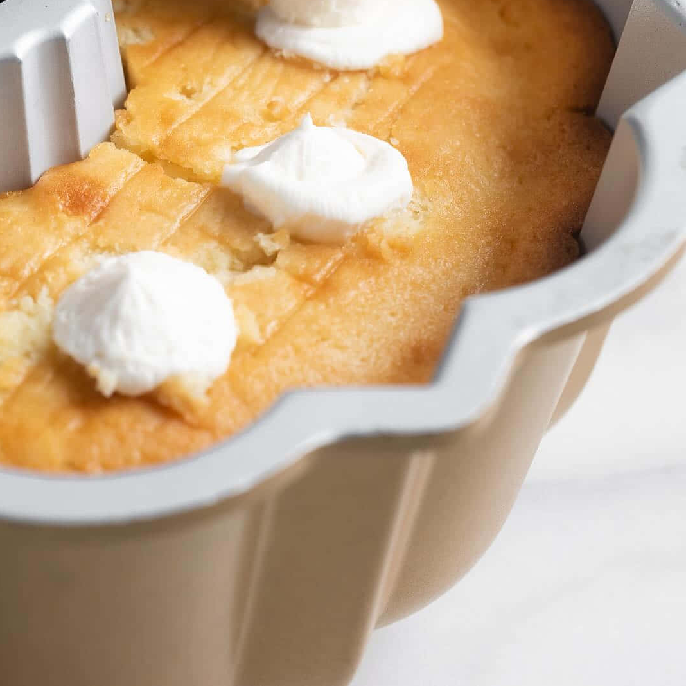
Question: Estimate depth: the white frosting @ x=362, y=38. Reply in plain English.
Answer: Along the camera's viewing axis, the white frosting @ x=362, y=38 is 38.6 cm out.

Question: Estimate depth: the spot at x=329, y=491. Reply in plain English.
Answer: Along the camera's viewing axis, the spot at x=329, y=491 is 31.1 cm out.

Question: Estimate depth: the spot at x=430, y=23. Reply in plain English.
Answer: Along the camera's viewing axis, the spot at x=430, y=23 is 39.1 cm out.

